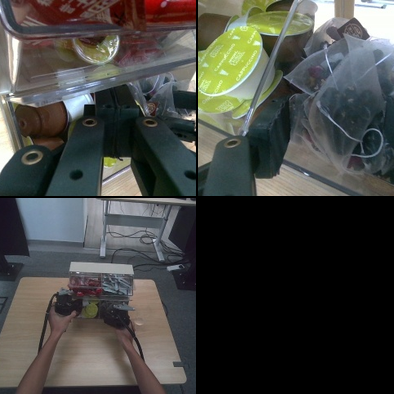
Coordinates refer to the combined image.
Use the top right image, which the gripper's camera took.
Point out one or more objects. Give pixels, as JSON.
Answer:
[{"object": "mesh tea bag", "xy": [354, 106]}]

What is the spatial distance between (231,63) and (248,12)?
6.3cm

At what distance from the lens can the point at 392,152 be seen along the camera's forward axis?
0.089 metres

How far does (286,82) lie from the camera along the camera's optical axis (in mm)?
134

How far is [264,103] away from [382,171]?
8.6 cm

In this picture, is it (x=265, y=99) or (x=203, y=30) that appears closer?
(x=265, y=99)

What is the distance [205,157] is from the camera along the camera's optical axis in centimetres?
18.9

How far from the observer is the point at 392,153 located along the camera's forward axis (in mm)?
88

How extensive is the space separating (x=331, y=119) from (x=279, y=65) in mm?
59

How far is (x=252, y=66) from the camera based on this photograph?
111mm

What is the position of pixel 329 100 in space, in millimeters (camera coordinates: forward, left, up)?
(102, -20, -2)

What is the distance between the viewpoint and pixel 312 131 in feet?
0.347

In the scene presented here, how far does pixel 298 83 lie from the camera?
0.409 ft

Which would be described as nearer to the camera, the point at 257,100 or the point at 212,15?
the point at 257,100

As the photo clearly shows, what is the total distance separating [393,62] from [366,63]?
19 millimetres

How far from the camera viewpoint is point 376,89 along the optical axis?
4.13 inches

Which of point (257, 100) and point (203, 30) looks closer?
point (257, 100)

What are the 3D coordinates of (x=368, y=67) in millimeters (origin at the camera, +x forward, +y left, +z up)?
(108, -46, 20)
